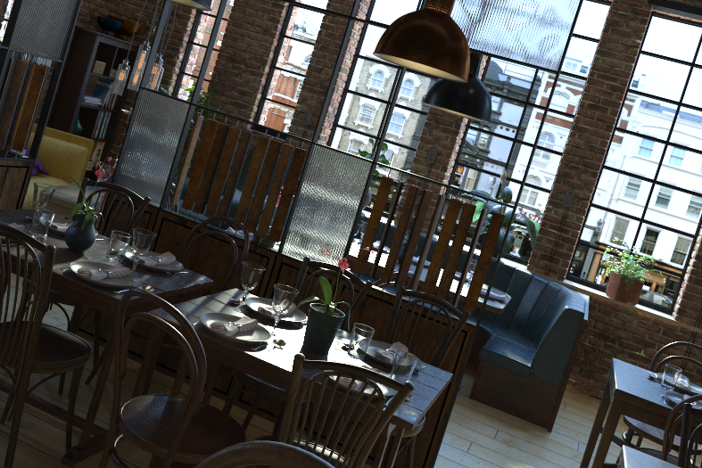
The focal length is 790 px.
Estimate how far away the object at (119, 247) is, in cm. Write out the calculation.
Edge pixels: (121, 230), (114, 262)
Actual size ≈ 13.7 cm
Size in pixels = √((121 - 114)² + (262 - 230)²) = 33 px
Depth = focal length · actual size / size in pixels = 790 · 13.7 / 33 = 328.0 cm
